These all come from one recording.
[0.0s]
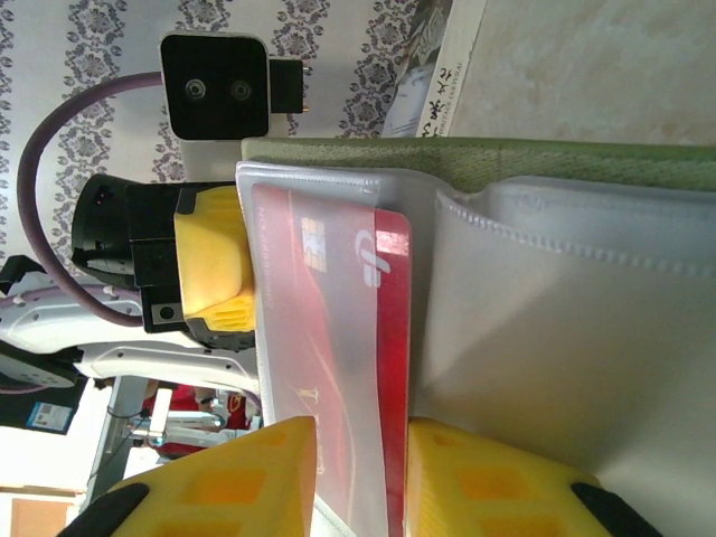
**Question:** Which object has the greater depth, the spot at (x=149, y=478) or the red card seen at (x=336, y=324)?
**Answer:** the red card seen at (x=336, y=324)

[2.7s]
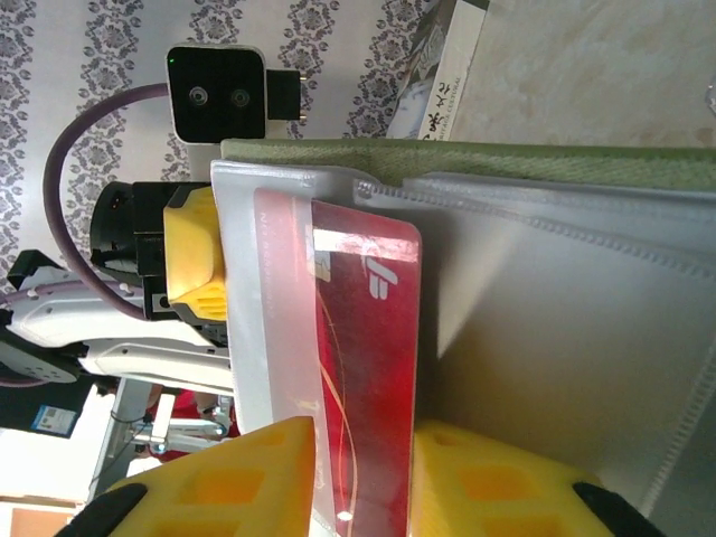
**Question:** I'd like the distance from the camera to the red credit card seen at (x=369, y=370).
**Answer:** 8.2 centimeters

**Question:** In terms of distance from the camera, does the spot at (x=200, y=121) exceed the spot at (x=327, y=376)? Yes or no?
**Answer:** yes

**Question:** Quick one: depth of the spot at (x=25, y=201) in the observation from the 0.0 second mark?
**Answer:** 19.6 centimeters

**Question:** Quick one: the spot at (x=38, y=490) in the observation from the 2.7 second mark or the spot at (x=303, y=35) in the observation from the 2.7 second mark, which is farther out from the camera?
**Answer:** the spot at (x=38, y=490) in the observation from the 2.7 second mark

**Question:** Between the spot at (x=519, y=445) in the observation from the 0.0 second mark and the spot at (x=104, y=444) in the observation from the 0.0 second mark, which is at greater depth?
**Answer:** the spot at (x=104, y=444) in the observation from the 0.0 second mark

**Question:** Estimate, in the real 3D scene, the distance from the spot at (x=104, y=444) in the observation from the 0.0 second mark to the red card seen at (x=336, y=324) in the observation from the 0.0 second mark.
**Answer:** 97.7 centimeters

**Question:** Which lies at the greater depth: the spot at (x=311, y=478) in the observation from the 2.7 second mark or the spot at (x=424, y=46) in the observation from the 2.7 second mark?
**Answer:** the spot at (x=424, y=46) in the observation from the 2.7 second mark

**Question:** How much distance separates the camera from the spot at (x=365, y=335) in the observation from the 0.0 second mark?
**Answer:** 8.8 centimeters

